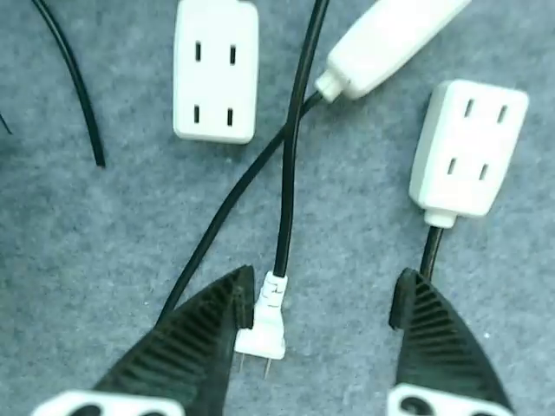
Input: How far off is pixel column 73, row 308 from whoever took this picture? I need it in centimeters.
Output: 18.2 cm from the camera.
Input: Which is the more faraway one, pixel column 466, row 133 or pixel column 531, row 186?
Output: Pixel column 531, row 186 is deeper.
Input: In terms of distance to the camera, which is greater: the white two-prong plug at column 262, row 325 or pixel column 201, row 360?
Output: My answer is the white two-prong plug at column 262, row 325.
